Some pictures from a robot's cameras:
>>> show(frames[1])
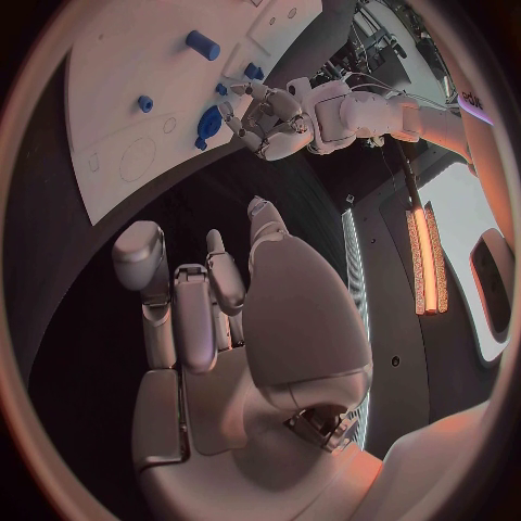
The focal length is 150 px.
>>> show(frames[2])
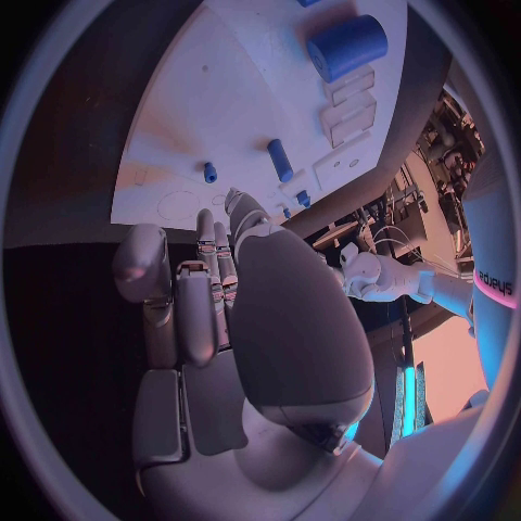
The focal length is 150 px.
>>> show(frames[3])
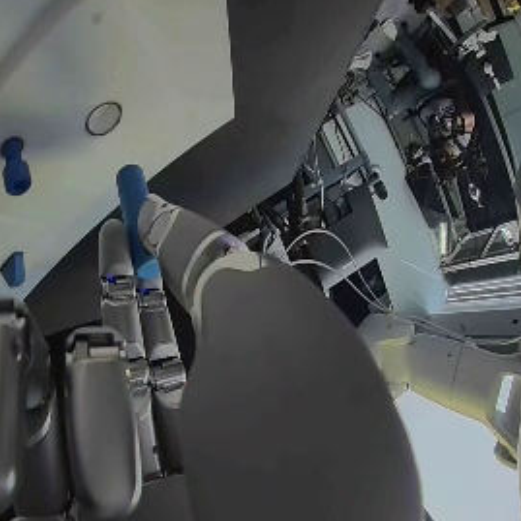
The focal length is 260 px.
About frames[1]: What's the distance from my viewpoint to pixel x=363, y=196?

2610 millimeters

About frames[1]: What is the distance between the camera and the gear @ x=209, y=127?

233 millimeters

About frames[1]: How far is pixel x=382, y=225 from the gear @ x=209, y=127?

2915 millimeters

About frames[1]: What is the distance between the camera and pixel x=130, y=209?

222 millimeters

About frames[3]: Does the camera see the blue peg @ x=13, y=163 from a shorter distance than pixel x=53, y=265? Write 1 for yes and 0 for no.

1

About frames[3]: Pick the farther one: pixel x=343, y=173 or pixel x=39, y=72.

Pixel x=343, y=173

